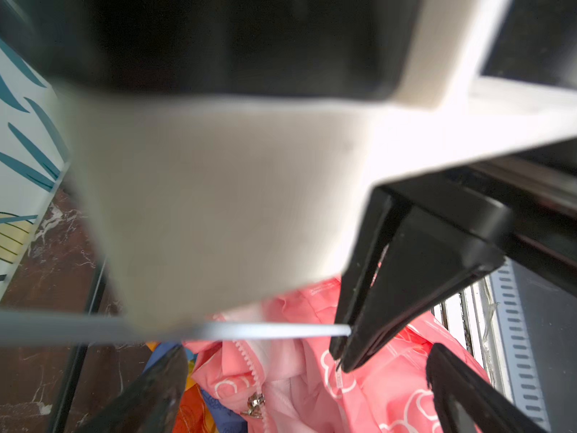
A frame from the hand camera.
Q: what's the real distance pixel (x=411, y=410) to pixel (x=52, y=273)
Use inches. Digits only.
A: 22.6
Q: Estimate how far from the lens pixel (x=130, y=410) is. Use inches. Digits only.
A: 2.7
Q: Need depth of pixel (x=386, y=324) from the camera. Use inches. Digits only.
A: 3.3
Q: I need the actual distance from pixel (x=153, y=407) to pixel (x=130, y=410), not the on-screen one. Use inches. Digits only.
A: 0.5
